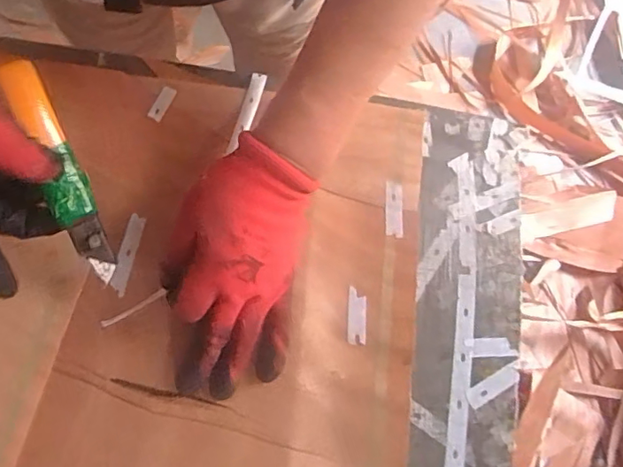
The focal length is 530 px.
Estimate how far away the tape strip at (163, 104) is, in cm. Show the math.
Edges: (172, 87), (152, 120)
True span ≈ 3.4 cm
Span in pixels = √((172 − 152)² + (120 − 87)²) = 39 px
Distance = focal length × true span ÷ span in pixels = 530 × 3.4 ÷ 39 = 46.2 cm
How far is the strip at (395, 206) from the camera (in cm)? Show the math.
Edges: (394, 182), (394, 237)
True span ≈ 4.5 cm
Span in pixels = 237 − 182 = 55 px
Distance = focal length × true span ÷ span in pixels = 530 × 4.5 ÷ 55 = 43.4 cm
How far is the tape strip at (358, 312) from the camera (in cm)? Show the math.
Edges: (355, 288), (355, 345)
True span ≈ 4.3 cm
Span in pixels = 345 − 288 = 57 px
Distance = focal length × true span ÷ span in pixels = 530 × 4.3 ÷ 57 = 40.0 cm
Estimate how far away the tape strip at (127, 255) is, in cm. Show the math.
Edges: (138, 215), (115, 291)
True span ≈ 6.3 cm
Span in pixels = √((138 − 115)² + (291 − 215)²) = 79 px
Distance = focal length × true span ÷ span in pixels = 530 × 6.3 ÷ 79 = 42.3 cm
